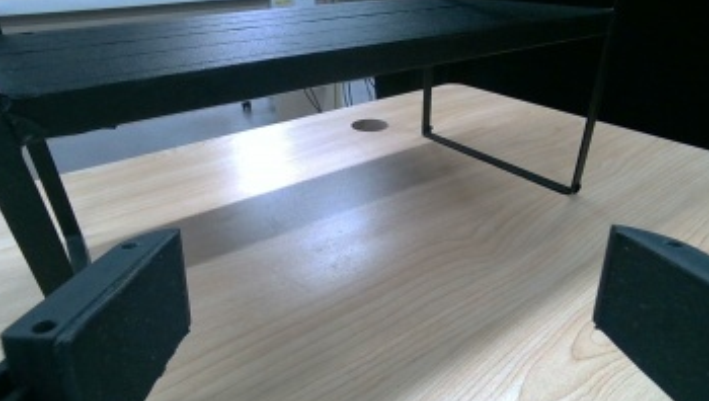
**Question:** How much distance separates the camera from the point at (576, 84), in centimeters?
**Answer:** 93.2 cm

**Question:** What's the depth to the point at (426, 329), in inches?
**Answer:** 9.6 in

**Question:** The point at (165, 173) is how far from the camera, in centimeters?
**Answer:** 43.7 cm

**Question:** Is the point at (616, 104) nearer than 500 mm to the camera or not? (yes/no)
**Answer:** no

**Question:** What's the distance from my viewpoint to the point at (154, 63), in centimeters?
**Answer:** 17.5 cm

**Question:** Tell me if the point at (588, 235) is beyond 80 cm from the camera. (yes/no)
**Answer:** no

